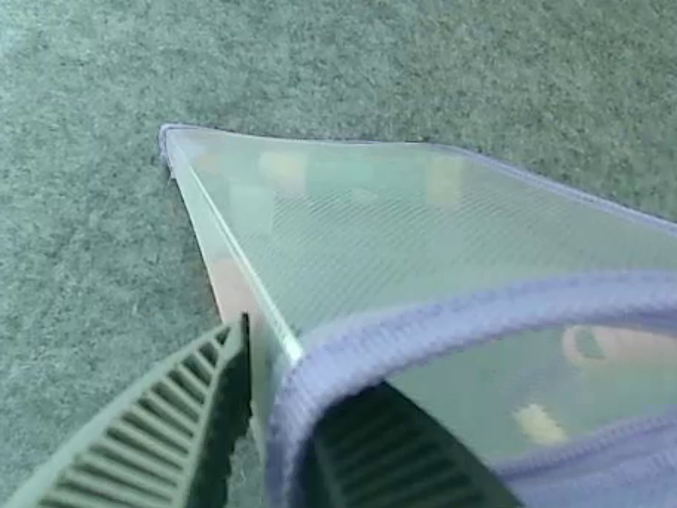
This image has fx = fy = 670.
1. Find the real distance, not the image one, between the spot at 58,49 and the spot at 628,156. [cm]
Around 29.6 centimeters.
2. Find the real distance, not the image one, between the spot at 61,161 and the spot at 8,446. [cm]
Around 11.2 centimeters.
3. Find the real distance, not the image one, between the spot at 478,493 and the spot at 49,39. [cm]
Around 26.6 centimeters.
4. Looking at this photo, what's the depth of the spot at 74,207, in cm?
Around 26.8 centimeters.
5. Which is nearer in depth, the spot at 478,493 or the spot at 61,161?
The spot at 478,493.
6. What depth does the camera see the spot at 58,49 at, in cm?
Around 27.9 centimeters.
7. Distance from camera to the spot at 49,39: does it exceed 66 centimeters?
No.
